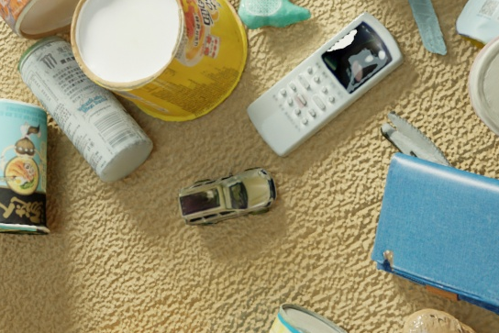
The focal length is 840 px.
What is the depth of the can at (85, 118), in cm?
80.1
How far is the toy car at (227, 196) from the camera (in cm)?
76.2
